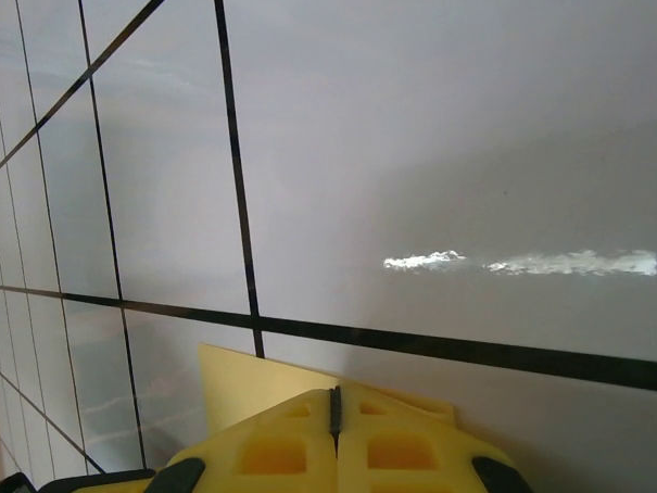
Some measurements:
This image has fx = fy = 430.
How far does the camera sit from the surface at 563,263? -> The depth of the surface at 563,263 is 6.2 cm.
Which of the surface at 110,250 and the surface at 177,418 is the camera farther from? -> Between the surface at 110,250 and the surface at 177,418, the one lying at greater depth is the surface at 110,250.
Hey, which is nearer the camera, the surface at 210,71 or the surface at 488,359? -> Of the surface at 210,71 and the surface at 488,359, the shallower in depth is the surface at 488,359.
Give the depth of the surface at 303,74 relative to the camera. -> The depth of the surface at 303,74 is 9.4 cm.
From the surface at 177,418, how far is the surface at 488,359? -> Going straight from the surface at 177,418 to the surface at 488,359 covers 13.0 cm.
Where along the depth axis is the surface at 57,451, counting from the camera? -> The depth of the surface at 57,451 is 31.7 cm.
